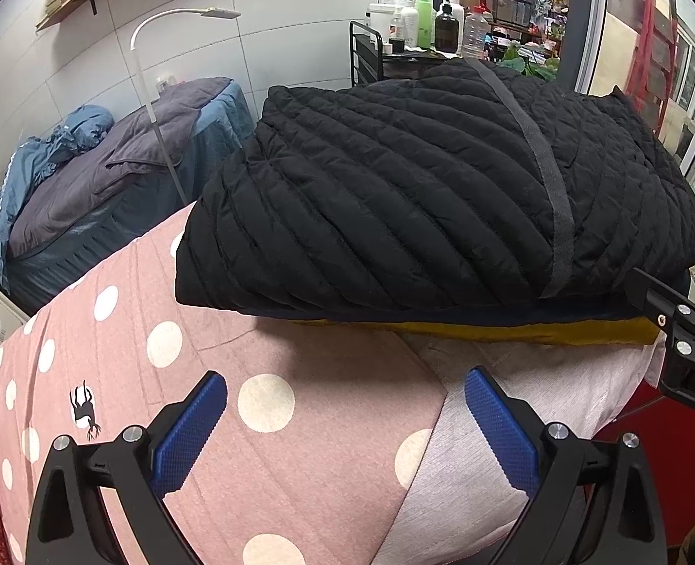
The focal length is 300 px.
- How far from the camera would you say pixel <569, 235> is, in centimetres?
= 15
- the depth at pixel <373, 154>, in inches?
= 7
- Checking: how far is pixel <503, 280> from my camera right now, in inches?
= 6
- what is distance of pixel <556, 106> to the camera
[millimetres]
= 176
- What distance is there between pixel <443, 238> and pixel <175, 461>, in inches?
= 6
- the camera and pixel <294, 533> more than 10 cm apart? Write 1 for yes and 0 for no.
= 1
